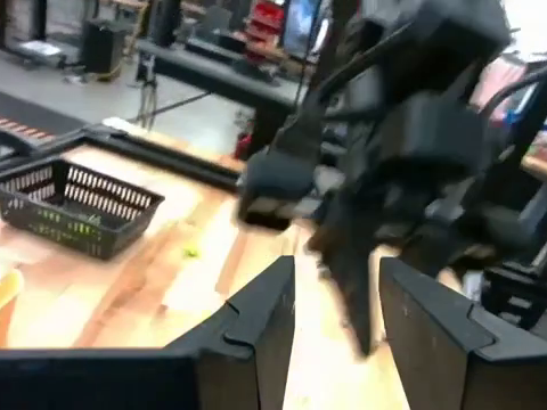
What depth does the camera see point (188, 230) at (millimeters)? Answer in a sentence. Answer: The depth is 540 millimetres.
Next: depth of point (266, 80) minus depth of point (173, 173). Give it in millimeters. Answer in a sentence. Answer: Point (266, 80) sits 390 millimetres further back.
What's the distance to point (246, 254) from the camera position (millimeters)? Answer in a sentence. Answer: It's roughly 529 millimetres from the lens.
